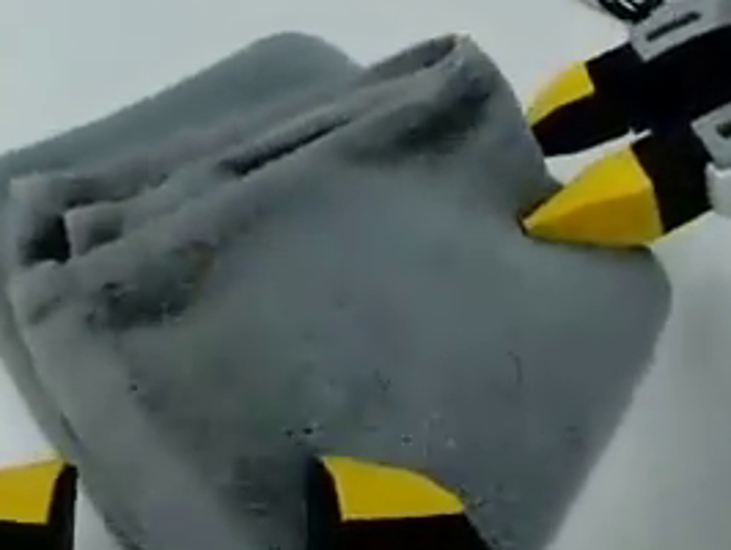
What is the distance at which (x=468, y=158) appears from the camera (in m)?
0.20

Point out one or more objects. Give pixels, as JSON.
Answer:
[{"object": "grey towel", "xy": [309, 290]}]

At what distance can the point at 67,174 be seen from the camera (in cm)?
15.0

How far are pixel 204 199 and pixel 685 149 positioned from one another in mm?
157

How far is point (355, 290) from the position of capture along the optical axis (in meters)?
0.16

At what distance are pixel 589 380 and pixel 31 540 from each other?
15.3 cm

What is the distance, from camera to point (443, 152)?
197 mm

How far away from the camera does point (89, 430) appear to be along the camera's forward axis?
120 millimetres

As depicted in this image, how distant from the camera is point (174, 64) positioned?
0.803ft

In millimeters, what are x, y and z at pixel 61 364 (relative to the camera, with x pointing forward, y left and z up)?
(125, 71, -23)

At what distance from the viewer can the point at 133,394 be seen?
0.12 metres

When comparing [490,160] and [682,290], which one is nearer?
[490,160]

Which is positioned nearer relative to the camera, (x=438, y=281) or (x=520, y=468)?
(x=520, y=468)

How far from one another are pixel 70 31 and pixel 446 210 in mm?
199

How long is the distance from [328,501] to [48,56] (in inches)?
9.19

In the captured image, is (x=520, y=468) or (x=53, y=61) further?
(x=53, y=61)

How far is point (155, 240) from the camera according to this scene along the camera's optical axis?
142mm

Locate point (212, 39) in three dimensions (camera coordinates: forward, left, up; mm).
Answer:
(264, 72, 116)
